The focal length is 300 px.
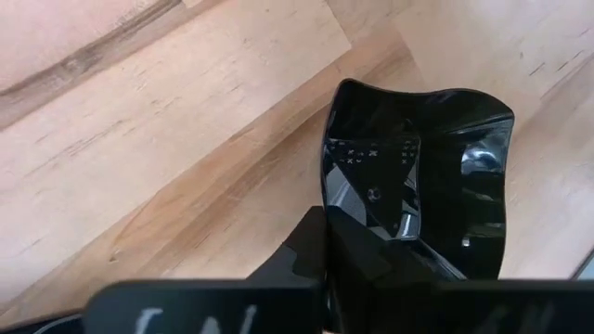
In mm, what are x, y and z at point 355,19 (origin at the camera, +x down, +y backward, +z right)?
(-68, -134, 25)

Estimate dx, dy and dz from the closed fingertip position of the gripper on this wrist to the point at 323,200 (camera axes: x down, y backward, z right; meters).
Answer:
(-0.006, -0.021, 0.000)

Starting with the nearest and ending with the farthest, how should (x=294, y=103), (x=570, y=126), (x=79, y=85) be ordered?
(x=79, y=85), (x=294, y=103), (x=570, y=126)

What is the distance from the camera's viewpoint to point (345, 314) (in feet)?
0.267

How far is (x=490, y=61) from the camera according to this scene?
163 mm

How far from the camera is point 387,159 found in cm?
13.2

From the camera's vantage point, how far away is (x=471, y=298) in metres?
0.034

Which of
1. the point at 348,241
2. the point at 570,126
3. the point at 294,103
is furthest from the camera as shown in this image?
the point at 570,126

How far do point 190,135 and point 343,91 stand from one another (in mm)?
67

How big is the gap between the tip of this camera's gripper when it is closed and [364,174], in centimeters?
3.2

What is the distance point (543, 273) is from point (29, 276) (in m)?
0.273

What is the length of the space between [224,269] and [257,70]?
83 millimetres

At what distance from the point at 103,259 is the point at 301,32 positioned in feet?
0.385

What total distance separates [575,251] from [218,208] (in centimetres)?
24.5

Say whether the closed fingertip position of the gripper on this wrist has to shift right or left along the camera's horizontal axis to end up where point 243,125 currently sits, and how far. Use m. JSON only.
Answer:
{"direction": "left", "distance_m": 0.033}

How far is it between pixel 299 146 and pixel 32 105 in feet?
0.309

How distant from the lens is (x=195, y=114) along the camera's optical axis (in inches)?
4.52

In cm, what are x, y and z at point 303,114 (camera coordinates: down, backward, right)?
(-2.4, -13.0, 0.2)

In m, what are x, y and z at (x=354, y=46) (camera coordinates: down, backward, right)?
(-0.056, -0.135, 0.025)

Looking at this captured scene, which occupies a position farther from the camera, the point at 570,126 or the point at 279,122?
the point at 570,126

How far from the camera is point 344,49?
5.27 inches

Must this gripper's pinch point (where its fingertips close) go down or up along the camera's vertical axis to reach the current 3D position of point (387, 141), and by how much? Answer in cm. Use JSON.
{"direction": "up", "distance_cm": 3.2}

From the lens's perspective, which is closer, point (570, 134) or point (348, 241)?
point (348, 241)

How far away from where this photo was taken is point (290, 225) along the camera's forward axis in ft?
0.435

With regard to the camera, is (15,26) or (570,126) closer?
(15,26)

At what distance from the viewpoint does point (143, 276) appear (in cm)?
11.4

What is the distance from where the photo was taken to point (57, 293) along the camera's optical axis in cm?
10.5
